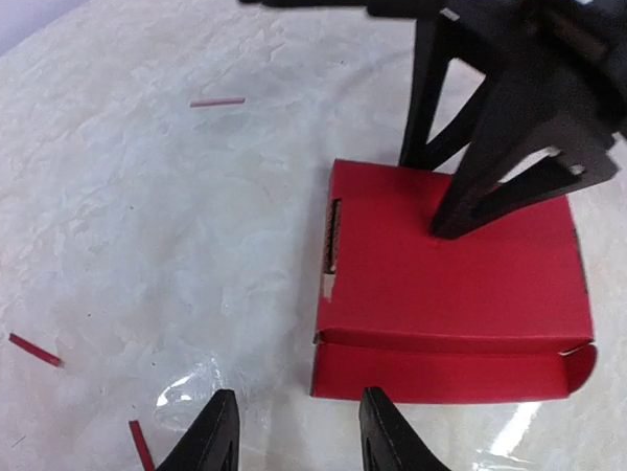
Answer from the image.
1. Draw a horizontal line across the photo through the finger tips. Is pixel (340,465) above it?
No.
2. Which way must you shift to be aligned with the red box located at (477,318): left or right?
Right.
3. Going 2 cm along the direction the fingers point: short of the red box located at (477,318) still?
Yes.
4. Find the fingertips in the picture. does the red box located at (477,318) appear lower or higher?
Higher.
